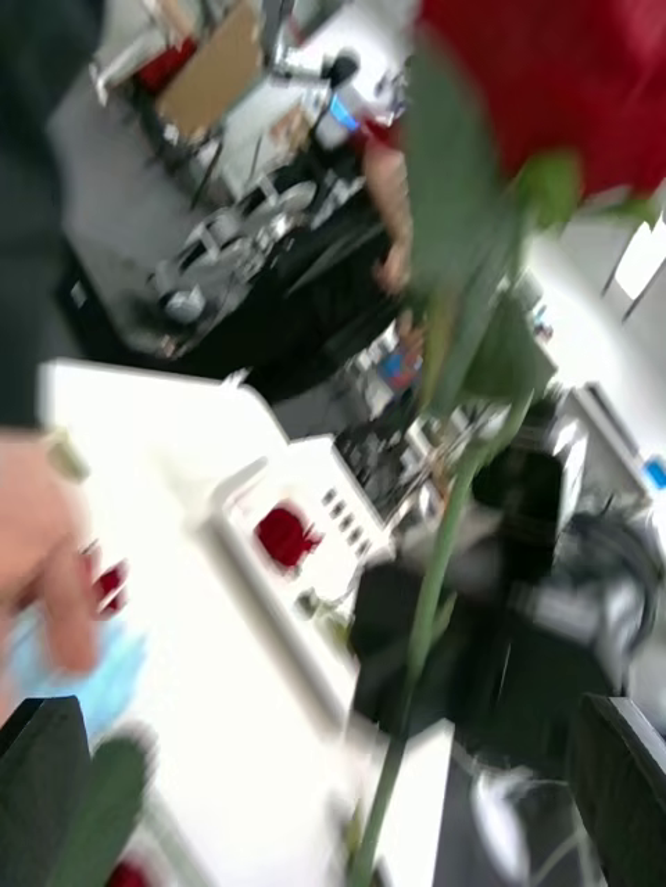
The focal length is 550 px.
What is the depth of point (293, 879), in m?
0.457
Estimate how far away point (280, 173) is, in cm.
222.9
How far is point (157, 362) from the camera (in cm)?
218.3
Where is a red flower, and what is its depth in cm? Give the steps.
Location: (285, 537)
Edges: (266, 517), (304, 555)
Size in the image = sqrt((304 - 266)^2 + (555 - 517)^2) = 54 px
Actual size ≈ 7.0 cm
Depth = focal length * actual size / size in the image = 550 * 7.0 / 54 = 71.3 cm
